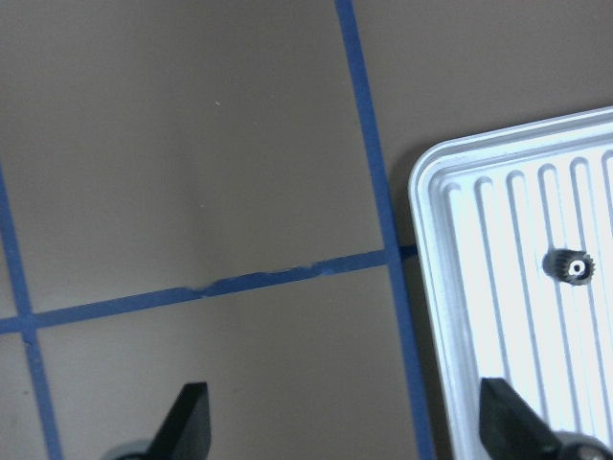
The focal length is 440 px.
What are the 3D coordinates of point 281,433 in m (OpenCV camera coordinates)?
(-0.020, 0.136, 0.290)

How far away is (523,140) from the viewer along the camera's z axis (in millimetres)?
275

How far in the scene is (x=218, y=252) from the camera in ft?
0.931

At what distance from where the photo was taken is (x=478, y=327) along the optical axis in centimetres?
28.3

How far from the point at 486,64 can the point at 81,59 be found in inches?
9.98

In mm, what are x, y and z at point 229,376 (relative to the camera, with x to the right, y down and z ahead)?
(-54, 97, 288)

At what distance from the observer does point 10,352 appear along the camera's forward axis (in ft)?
0.945

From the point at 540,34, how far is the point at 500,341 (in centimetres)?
19.5

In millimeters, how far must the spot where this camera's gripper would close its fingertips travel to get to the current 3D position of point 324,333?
127

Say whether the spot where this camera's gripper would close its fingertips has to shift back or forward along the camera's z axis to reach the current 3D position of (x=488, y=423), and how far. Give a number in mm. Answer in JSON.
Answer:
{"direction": "back", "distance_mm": 21}

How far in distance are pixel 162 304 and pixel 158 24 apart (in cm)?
17.6

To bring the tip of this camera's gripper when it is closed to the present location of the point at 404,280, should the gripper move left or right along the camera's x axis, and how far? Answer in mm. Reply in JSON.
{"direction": "right", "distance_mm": 48}

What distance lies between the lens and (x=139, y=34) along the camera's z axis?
0.276 m

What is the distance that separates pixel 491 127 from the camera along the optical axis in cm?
27.9

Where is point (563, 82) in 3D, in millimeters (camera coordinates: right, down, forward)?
(158, -91, 277)

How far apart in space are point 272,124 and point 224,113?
0.031m

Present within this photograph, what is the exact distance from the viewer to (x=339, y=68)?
0.908ft

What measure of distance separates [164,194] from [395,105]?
15.6 cm

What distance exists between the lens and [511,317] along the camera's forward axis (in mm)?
283

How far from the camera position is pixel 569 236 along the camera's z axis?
0.280 meters

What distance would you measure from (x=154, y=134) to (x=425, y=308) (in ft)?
0.672

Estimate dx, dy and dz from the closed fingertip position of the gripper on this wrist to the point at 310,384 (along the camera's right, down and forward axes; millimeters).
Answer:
(-12, 43, 129)
